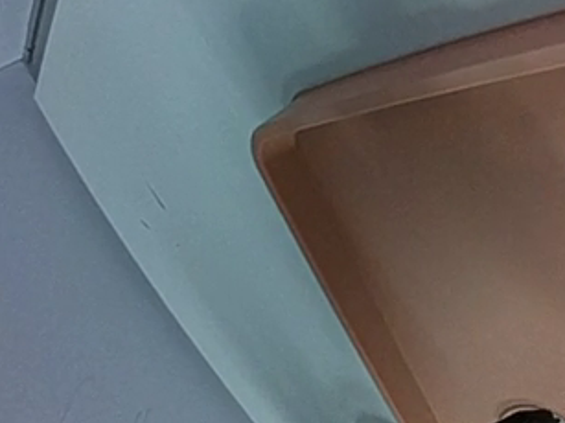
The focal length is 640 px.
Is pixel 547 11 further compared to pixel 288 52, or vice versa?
pixel 288 52

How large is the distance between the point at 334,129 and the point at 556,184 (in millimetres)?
113

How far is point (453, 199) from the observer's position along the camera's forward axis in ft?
0.88

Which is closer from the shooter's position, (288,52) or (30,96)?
(288,52)

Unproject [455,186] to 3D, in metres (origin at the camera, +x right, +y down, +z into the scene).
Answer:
(0.073, -0.010, 0.263)

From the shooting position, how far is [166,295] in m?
0.67

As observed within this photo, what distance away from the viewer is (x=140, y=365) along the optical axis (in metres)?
0.67

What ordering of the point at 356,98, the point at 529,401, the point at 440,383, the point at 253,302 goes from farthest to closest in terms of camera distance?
the point at 253,302 → the point at 440,383 → the point at 529,401 → the point at 356,98

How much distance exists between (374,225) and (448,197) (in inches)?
2.12

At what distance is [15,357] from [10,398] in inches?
1.68

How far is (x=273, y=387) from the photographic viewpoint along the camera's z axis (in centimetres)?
57.6

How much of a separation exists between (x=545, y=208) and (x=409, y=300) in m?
0.11

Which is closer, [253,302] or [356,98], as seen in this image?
[356,98]

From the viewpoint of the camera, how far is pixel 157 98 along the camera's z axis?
0.45 m

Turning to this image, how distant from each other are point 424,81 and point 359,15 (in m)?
0.07

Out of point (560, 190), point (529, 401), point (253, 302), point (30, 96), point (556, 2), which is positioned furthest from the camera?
point (30, 96)

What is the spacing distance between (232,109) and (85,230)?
0.36m

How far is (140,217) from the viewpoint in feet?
1.98

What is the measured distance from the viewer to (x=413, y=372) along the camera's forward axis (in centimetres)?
35.8

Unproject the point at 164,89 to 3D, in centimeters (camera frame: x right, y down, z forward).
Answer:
(-8.4, -8.5, 43.7)

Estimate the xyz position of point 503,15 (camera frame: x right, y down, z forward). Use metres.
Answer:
(0.082, -0.074, 0.220)

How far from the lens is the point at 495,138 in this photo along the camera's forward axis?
234 mm

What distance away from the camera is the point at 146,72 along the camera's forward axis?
445mm
